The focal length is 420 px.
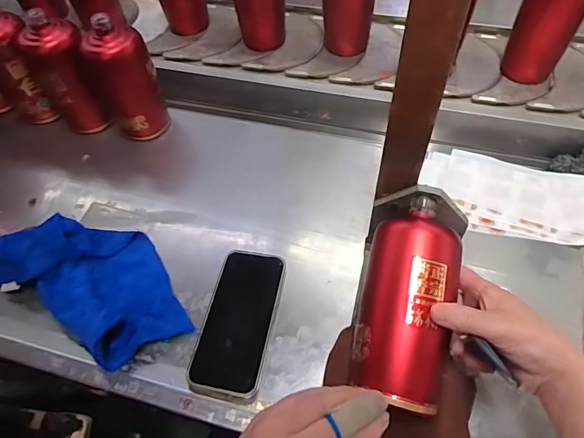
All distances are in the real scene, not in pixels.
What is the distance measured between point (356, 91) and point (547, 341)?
44.8 cm

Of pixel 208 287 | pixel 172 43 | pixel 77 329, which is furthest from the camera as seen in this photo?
pixel 172 43

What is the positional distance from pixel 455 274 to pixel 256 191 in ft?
0.943

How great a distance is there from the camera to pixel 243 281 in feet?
1.649

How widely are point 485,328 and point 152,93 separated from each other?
513 millimetres

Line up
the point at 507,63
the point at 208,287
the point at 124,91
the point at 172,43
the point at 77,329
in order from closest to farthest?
the point at 77,329 → the point at 208,287 → the point at 124,91 → the point at 507,63 → the point at 172,43

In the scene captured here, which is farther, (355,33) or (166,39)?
(166,39)

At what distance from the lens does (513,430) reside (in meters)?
0.417

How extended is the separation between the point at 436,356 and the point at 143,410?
0.584m

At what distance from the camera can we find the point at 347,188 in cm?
57.5

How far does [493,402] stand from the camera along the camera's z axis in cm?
43.2

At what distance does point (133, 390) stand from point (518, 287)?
552 millimetres

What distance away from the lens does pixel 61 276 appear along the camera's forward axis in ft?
1.670

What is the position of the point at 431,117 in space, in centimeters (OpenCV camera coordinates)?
(11.9, -8.7, 35.6)

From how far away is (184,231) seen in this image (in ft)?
1.829

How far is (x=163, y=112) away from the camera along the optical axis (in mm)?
643

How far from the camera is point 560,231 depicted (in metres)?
0.531

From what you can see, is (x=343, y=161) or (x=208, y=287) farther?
(x=343, y=161)

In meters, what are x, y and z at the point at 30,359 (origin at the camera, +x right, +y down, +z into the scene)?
(-0.277, 0.147, 0.466)

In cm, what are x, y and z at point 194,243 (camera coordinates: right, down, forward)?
(-12.3, 3.0, 54.5)

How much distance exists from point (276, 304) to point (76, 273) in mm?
242

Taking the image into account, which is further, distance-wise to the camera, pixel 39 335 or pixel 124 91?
pixel 124 91

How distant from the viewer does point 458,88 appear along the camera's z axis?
64.7 centimetres
